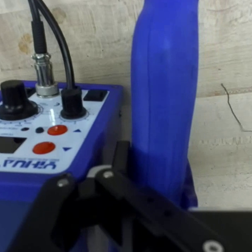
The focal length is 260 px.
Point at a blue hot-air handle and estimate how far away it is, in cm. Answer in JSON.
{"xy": [164, 100], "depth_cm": 13.4}
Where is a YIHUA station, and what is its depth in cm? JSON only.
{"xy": [14, 161], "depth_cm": 13.5}
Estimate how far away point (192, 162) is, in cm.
27.3
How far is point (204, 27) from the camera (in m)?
0.210
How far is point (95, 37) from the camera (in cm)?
22.0
